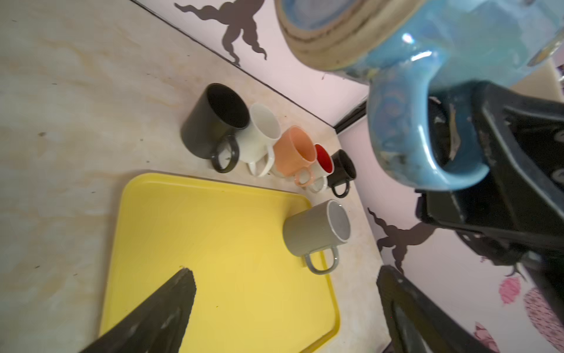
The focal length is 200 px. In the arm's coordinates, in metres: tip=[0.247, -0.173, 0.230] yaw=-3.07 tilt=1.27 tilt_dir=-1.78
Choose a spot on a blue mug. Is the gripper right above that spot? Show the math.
Blue mug: pixel (500, 31)
Where the gripper would land: (151, 319)
Offset right in the picture ≈ 0.000 m
Offset up in the picture ≈ 0.053 m
Picture right, in the arm's axes = (cos(yaw), sin(yaw)) = (cos(-3.07), sin(-3.07)) = (-0.997, -0.072)
Picture up, in the arm's axes = (-sin(yaw), cos(yaw)) = (0.072, -0.997)
Move = offset right × picture right + offset up × picture up = 0.000 × (-0.997, -0.072) + 0.053 × (0.072, -0.997) = (0.004, -0.053) m
Target = tip + move = (0.247, -0.173) + (0.004, -0.053) = (0.251, -0.226) m
Length of the move = √(0.004² + (-0.053)²) = 0.053 m
Lined up (within 0.02 m)? 0.053 ≥ 0.02, so no
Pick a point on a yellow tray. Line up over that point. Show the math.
Yellow tray: pixel (204, 226)
Where the gripper would land: (151, 319)
Offset right in the picture ≈ 0.031 m
Offset up in the picture ≈ 0.110 m
Picture right, in the arm's axes = (cos(yaw), sin(yaw)) = (cos(-3.07), sin(-3.07)) = (-0.997, -0.072)
Picture up, in the arm's axes = (-sin(yaw), cos(yaw)) = (0.072, -0.997)
Move = offset right × picture right + offset up × picture up = 0.031 × (-0.997, -0.072) + 0.110 × (0.072, -0.997) = (-0.023, -0.112) m
Target = tip + move = (0.247, -0.173) + (-0.023, -0.112) = (0.224, -0.285) m
Length of the move = √((-0.023)² + (-0.112)²) = 0.114 m
Lined up already (within 0.02 m)? 0.114 ≥ 0.02, so no
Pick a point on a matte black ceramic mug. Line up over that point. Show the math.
Matte black ceramic mug: pixel (206, 119)
Where the gripper would land: (151, 319)
Offset right in the picture ≈ -0.032 m (as if seen from straight overhead; perspective puts the point's pixel right of the landing spot)
Offset up in the picture ≈ 0.221 m
Picture right, in the arm's axes = (cos(yaw), sin(yaw)) = (cos(-3.07), sin(-3.07)) = (-0.997, -0.072)
Picture up, in the arm's axes = (-sin(yaw), cos(yaw)) = (0.072, -0.997)
Move = offset right × picture right + offset up × picture up = -0.032 × (-0.997, -0.072) + 0.221 × (0.072, -0.997) = (0.048, -0.218) m
Target = tip + move = (0.247, -0.173) + (0.048, -0.218) = (0.295, -0.391) m
Length of the move = √(0.048² + (-0.218)²) = 0.223 m
Lined up already (within 0.02 m)? 0.223 ≥ 0.02, so no
